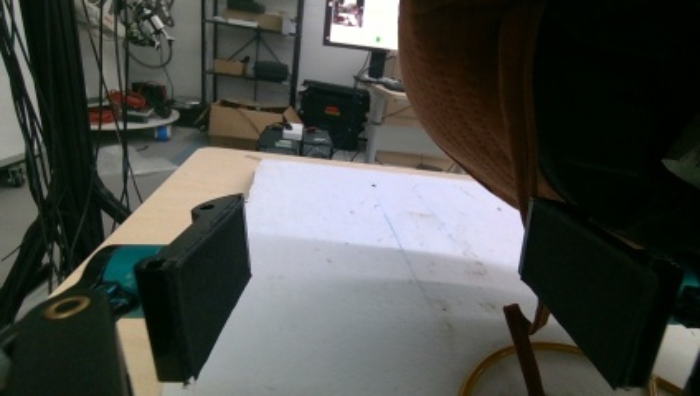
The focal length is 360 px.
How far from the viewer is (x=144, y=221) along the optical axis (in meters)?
0.311

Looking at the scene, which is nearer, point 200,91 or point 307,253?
point 307,253

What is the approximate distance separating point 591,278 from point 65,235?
1.245m

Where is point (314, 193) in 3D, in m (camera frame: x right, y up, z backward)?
(-0.042, 0.005, -0.419)

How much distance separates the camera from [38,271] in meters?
1.010

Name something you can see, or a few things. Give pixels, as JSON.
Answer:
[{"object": "hat", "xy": [481, 91]}]

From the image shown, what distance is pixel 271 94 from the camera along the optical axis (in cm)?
320.0

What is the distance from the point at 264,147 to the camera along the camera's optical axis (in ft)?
5.095

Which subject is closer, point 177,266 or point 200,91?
point 177,266

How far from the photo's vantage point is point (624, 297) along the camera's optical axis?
0.066 m

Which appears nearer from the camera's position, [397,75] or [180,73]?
[397,75]

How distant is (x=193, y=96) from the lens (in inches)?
122.53

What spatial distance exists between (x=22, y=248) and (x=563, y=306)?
128.9cm

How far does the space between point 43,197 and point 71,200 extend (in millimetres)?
101

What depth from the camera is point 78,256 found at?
3.429 ft

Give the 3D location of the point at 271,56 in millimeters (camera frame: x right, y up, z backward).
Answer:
(-713, 1278, -3232)

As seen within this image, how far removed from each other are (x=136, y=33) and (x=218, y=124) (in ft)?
2.613

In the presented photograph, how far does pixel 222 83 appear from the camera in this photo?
3.152 m
